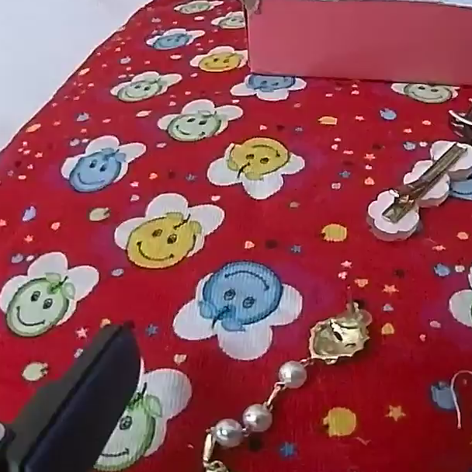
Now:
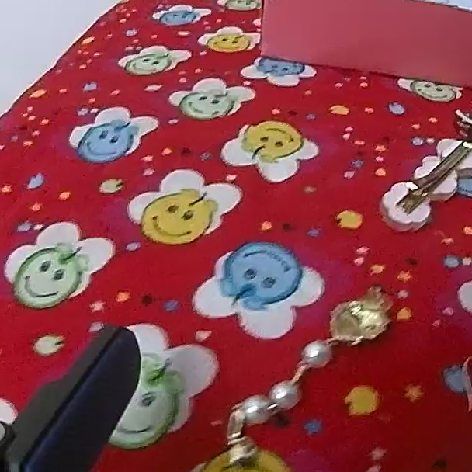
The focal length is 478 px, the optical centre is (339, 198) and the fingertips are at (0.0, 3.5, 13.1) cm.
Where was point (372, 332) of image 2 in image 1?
[351, 350]
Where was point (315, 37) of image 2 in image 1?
[302, 49]
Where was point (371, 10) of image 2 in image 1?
[359, 16]
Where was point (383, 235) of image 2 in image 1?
[370, 247]
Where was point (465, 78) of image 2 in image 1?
[461, 76]
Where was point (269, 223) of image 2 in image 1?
[252, 242]
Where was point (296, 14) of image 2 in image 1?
[281, 27]
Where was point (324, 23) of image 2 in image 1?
[311, 34]
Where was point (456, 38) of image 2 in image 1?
[450, 36]
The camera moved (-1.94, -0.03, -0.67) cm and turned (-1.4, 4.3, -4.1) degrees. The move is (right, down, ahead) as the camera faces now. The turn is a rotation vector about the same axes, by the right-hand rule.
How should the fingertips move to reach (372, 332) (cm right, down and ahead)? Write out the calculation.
Same point in image 1: (351, 350)
Lens distortion: small
Corrected for the turn = (351, 350) rotated by (1.4, -4.3, 4.1) degrees = (305, 337)
Shift in x = 305 - 372 = -67 px
Pixels from centre = 305 - 339 = -34 px
Depth = (focal length * move right - pixels from centre * move ahead) / shift = (478 * (-1.94) - (-34) * (-0.67)) / (-67) = (-927.32 - 22.78) / (-67) = -950.1 / (-67) = 14.2 cm
Right of the camera = (x - centre x) * depth / focal length = (372 - 339) * 14.2 / 478 = 1.0 cm
Down from the camera = (y - centre y) * depth / focal length = (332 - 198) * 14.2 / 478 = 4.0 cm
Offset = (right, down, depth) - fingertips = (1.0, 4.0, 14.2) - (0.0, 3.5, 13.1) = (1.0, 0.5, 1.1) cm
Would the fingertips close on that exact spot? maybe
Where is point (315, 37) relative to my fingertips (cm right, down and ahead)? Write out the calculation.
Same point in image 1: (302, 49)
Lens distortion: small
Corrected for the turn = (302, 49) rotated by (1.4, -4.3, 4.1) degrees = (277, 31)
Shift in x = 277 - 315 = -38 px
Pixels from centre = 277 - 339 = -62 px
Depth = (focal length * move right - pixels from centre * move ahead) / shift = (478 * (-1.94) - (-62) * (-0.67)) / (-38) = (-927.32 - 41.54) / (-38) = -968.86 / (-38) = 25.5 cm
Right of the camera ≈ -1.3 cm
Down from the camera ≈ -9.0 cm
Offset = (right, down, depth) - fingertips = (-1.3, -9.0, 25.5) - (0.0, 3.5, 13.1) = (-1.3, -12.5, 12.4) cm
Would the fingertips close on that exact spot? no
